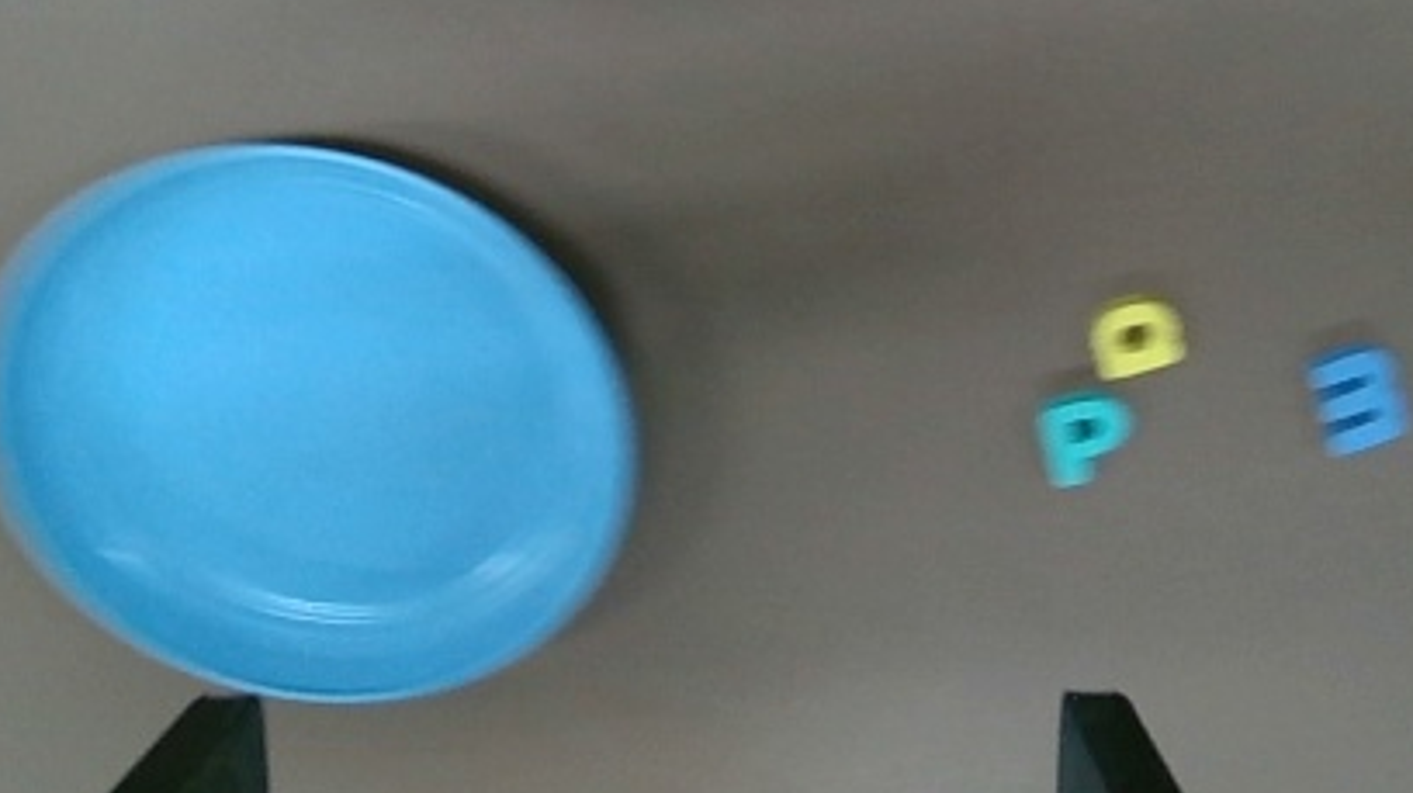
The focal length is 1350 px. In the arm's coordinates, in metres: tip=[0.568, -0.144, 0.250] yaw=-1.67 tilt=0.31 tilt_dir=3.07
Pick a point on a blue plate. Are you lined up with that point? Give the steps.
Blue plate: pixel (306, 417)
Going straight down, the gripper lands at: (706, 89)
Offset right in the picture: about -0.132 m
Offset up in the picture: about -0.105 m
Picture right, in the arm's axes = (cos(yaw), sin(yaw)) = (cos(-1.67), sin(-1.67)) = (-0.099, -0.995)
Picture up, in the arm's axes = (-sin(yaw), cos(yaw)) = (0.995, -0.099)
Move = offset right * picture right + offset up * picture up = -0.132 * (-0.099, -0.995) + (-0.105) * (0.995, -0.099) = (-0.091, 0.142) m
Goal = tip + move = (0.568, -0.144) + (-0.091, 0.142) = (0.477, -0.002) m
Length of the move = sqrt((-0.091)^2 + 0.142^2) = 0.169 m
Lined up (within 0.02 m)? 0.169 >= 0.02, so no
